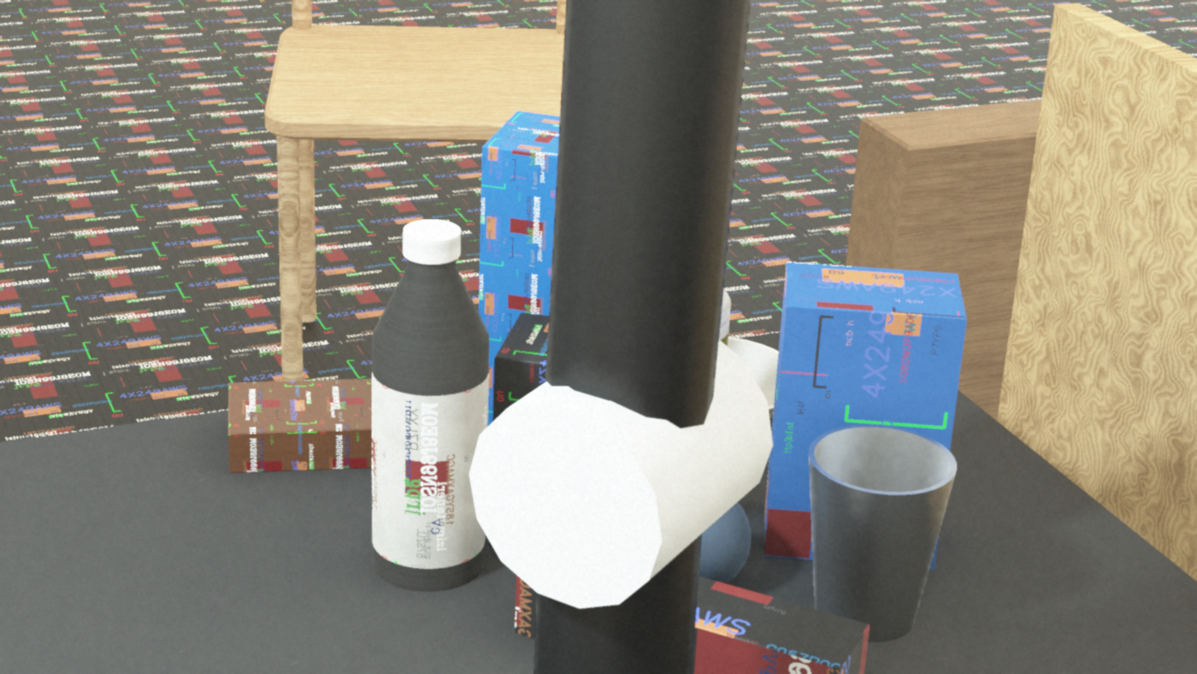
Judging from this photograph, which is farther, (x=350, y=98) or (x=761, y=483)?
(x=350, y=98)

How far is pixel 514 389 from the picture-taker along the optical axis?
1.148m

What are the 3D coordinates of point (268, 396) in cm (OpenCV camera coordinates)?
(-20.5, 3.7, 129.3)

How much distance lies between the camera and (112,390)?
294.1 centimetres

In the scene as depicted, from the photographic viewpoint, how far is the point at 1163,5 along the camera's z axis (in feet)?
16.540

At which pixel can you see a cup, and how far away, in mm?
(874, 527), 1081 mm

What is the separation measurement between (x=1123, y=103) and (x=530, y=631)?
589 millimetres

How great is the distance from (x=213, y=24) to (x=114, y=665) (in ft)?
11.945

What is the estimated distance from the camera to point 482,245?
1.261 meters

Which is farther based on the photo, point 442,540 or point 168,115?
point 168,115

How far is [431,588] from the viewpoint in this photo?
1.147 metres

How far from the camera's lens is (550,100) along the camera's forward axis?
274.6 centimetres

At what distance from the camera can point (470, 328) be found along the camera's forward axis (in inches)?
43.29

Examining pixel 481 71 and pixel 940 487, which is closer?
pixel 940 487

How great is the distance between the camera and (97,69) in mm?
4239

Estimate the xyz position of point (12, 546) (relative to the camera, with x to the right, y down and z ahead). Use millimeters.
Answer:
(-330, 118, 1172)

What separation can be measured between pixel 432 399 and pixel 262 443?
0.643 feet

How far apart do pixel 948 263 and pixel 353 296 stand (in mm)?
1159
